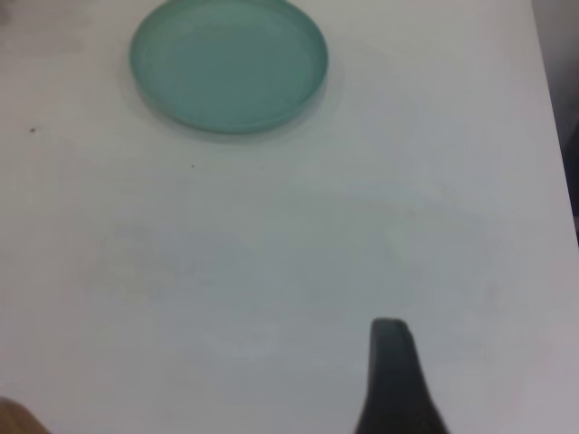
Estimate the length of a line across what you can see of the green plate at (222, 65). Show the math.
Real size ≈ 20.4 cm
Edges: (131, 66), (327, 66)
Size in the image = 327 − 131 = 196 px
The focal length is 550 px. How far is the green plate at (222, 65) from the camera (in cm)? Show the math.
Distance from the camera = focal length × real size / size in the image = 550 × 20.4 / 196 = 57.2 cm
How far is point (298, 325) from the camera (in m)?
0.453
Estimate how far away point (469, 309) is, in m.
0.469
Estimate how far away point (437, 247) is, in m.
0.498
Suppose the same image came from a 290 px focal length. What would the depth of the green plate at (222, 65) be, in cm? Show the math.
Distance from the camera = focal length × real size / size in the image = 290 × 20.4 / 196 = 30.2 cm
